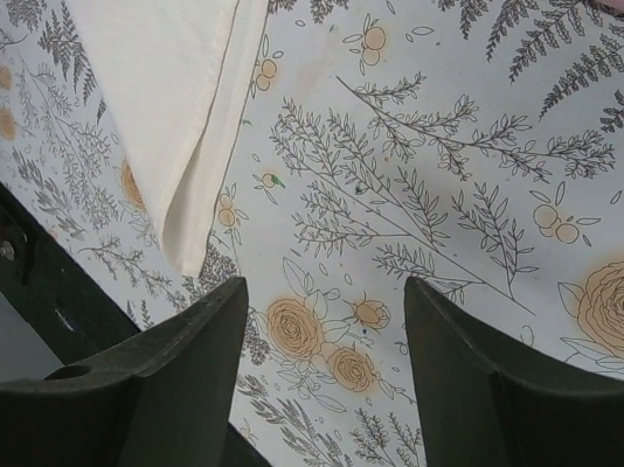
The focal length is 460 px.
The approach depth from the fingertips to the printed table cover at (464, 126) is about 75 mm.
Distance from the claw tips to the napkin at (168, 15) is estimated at 202 mm.
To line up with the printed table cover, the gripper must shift right.
